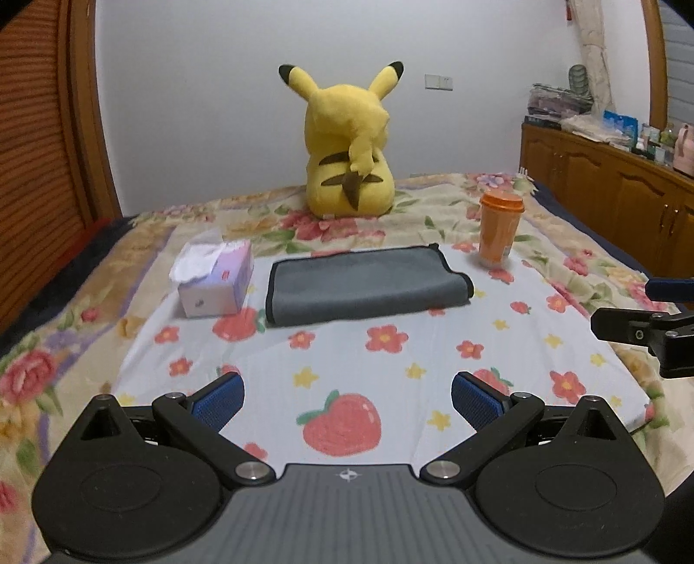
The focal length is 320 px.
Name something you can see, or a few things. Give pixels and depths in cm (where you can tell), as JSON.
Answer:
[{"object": "yellow plush toy", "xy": [347, 148], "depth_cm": 73.2}, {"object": "orange cup", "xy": [499, 230], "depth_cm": 50.8}, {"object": "tissue box", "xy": [216, 278], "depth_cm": 43.7}, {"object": "wooden cabinet", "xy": [607, 182], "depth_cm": 107.1}, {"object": "slatted wooden door", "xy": [39, 182]}, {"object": "floral quilt", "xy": [65, 356]}]

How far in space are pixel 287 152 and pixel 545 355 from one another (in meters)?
1.640

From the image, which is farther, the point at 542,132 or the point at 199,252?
the point at 542,132

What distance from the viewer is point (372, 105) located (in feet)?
2.226

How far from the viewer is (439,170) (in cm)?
178.9

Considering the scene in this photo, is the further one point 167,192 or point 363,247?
point 167,192

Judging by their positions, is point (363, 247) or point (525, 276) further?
point (363, 247)

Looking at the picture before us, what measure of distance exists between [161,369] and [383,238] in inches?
20.69

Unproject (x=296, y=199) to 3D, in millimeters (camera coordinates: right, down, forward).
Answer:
(-165, -307, 947)

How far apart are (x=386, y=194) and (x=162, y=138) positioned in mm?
1464

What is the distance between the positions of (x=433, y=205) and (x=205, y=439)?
91.2cm

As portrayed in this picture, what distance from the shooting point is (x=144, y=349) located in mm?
389

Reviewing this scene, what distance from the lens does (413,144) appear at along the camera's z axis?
5.516ft

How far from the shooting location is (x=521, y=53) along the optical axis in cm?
134.5

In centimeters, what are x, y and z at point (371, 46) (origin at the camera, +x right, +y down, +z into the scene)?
(11.1, -135.8, 133.1)

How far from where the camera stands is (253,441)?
284mm

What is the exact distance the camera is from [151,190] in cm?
158.7

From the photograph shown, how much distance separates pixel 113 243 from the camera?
695 mm
